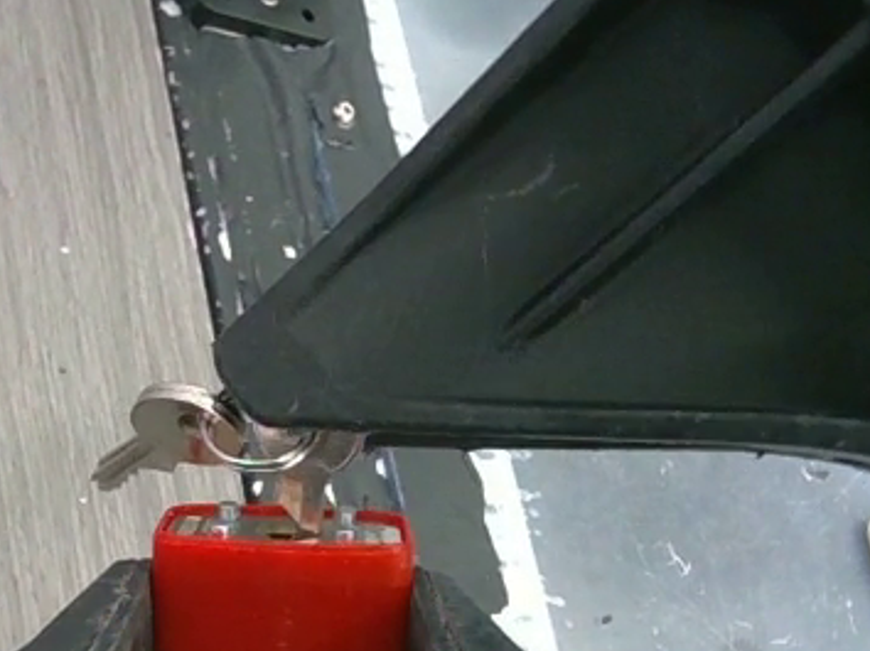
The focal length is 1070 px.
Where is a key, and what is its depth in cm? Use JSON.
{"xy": [188, 428], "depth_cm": 14.3}
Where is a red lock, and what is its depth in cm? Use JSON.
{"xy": [281, 600], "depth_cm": 13.2}
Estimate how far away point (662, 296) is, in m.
0.120
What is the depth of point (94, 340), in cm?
33.3
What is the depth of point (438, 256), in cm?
12.6
